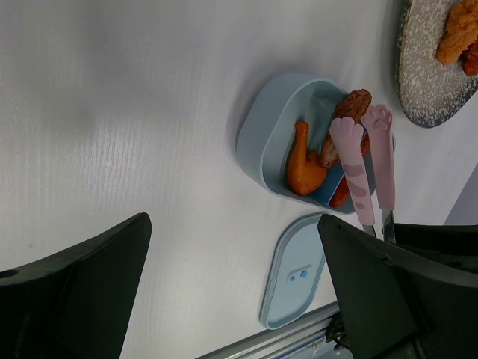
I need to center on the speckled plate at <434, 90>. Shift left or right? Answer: right
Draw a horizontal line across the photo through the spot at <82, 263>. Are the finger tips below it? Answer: no
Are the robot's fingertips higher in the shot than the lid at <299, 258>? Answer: yes
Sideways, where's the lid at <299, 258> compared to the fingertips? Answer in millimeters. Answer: 80mm right
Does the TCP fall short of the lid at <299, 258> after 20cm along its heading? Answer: no
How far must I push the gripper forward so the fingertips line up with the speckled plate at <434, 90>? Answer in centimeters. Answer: approximately 25.8cm
